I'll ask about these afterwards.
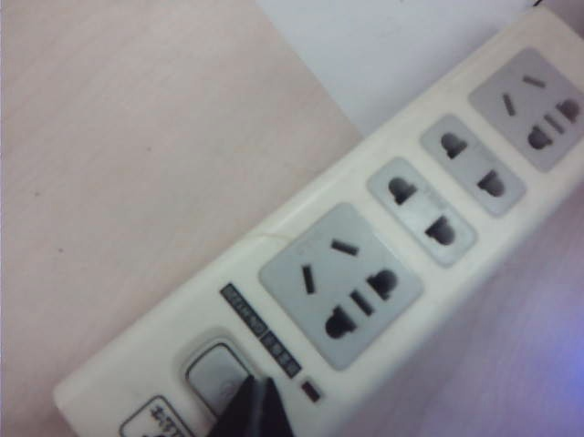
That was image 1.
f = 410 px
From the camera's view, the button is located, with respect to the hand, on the left.
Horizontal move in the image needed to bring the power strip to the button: left.
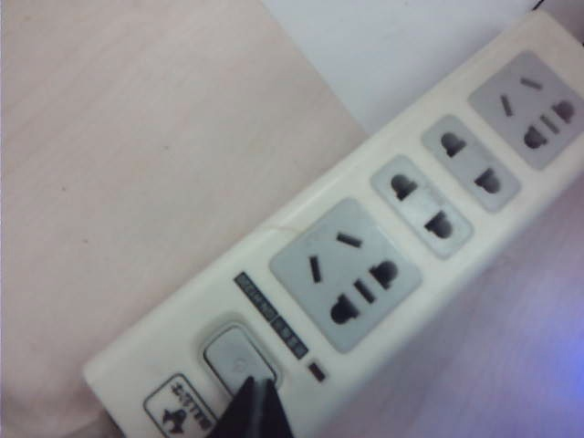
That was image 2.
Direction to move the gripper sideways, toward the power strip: right.
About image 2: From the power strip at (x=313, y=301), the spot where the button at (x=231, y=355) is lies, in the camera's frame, 2.2cm to the left, 1.3cm down and 0.7cm back.
